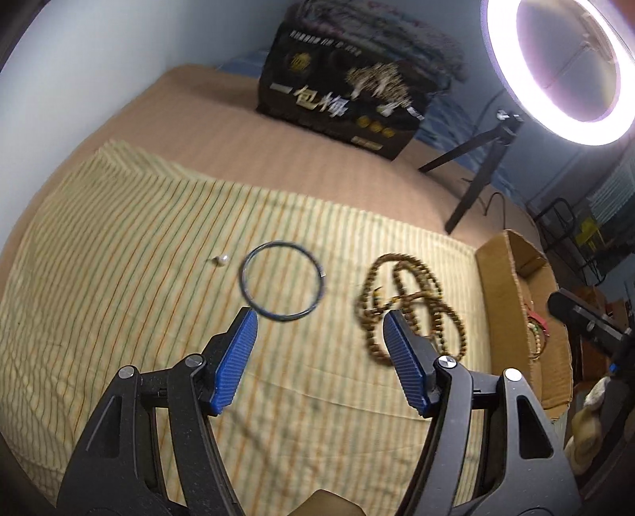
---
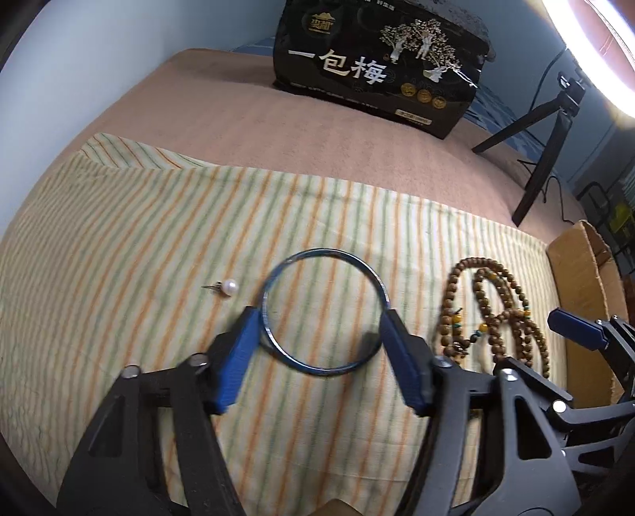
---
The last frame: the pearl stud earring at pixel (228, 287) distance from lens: 4.6 inches
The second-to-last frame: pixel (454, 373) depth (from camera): 2.6 inches
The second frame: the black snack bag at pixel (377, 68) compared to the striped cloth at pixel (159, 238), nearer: the striped cloth
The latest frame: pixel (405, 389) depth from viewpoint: 3.0 inches
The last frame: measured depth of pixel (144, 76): 9.1 inches
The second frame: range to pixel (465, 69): 7.1 inches
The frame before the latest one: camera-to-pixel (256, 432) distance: 5.1 inches
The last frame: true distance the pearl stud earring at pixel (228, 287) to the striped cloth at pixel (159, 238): 2.2 inches
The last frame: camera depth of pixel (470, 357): 4.8 inches
